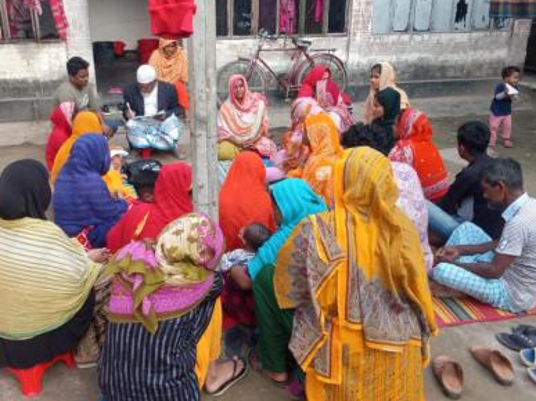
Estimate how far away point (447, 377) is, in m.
2.760
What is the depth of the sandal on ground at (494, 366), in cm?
285.5
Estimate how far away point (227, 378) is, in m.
2.814
